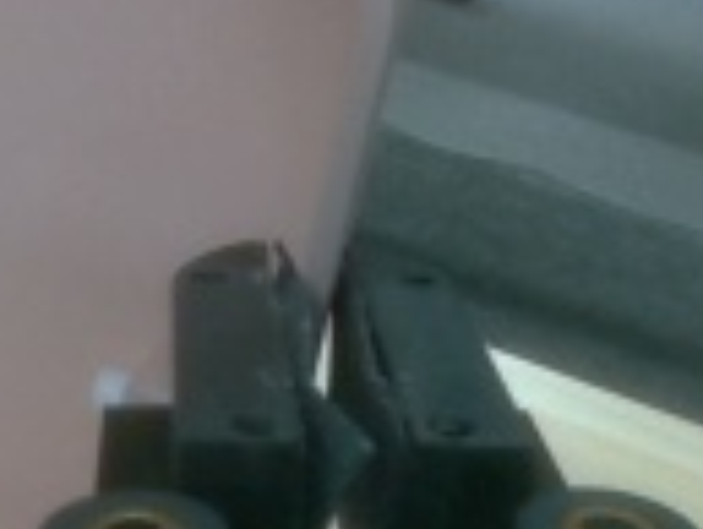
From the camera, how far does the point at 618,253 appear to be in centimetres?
161.5

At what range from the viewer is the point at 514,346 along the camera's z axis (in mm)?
1455

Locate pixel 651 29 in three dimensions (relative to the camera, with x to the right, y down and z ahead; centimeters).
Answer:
(49.6, -39.7, 209.0)

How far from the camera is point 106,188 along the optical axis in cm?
16.0

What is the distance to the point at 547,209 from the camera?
1663 millimetres

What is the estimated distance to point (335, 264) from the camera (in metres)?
0.115

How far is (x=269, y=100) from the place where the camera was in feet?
0.481

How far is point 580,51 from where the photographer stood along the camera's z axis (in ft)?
6.557

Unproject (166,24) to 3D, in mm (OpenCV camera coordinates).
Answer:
(-25, -31, 153)

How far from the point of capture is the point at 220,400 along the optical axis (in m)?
0.083

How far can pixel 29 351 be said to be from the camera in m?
0.168
